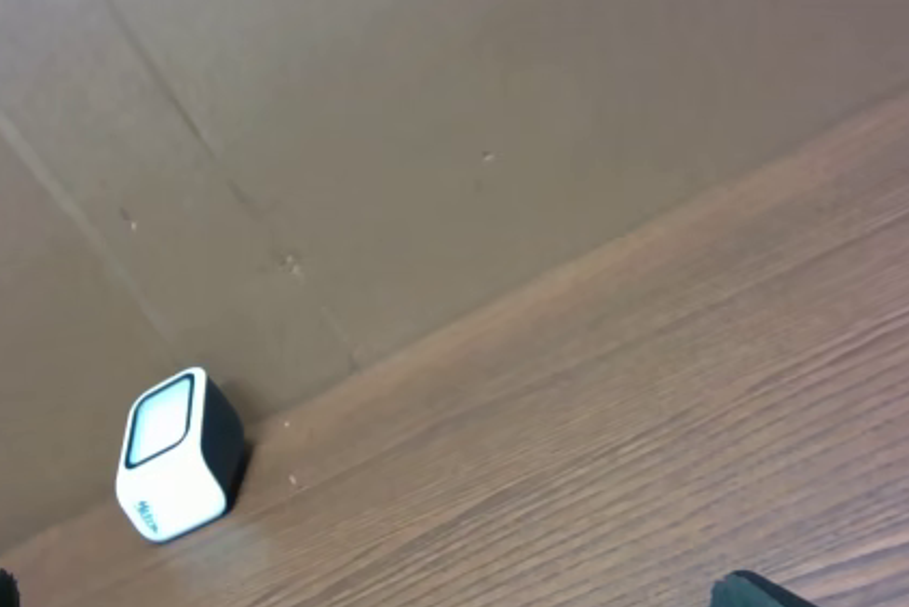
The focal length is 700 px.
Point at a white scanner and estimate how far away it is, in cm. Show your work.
Location: (178, 456)
Opposite edges: (116, 487), (241, 424)
Apparent size = √((241 - 116)² + (487 - 424)²) = 140 px
Actual size ≈ 11.8 cm
Depth = focal length · actual size / apparent size = 700 · 11.8 / 140 = 59.0 cm
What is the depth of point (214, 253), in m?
0.629
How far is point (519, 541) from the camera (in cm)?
36.5
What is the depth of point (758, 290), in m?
0.427
